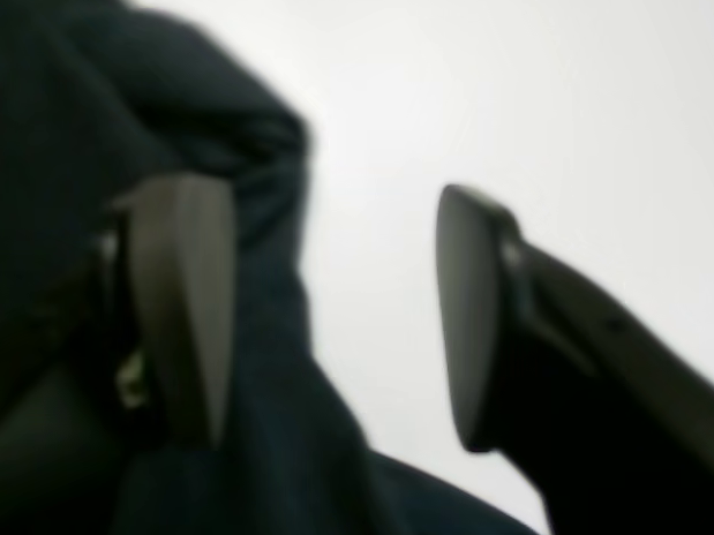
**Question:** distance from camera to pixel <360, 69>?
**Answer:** 19.9 centimeters

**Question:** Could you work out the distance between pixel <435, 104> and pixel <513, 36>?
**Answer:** 3.8 centimeters

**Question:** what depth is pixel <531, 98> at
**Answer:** 20.7 centimeters

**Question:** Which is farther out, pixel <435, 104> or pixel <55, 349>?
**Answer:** pixel <435, 104>

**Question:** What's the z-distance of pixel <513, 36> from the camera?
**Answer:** 21.1 centimeters

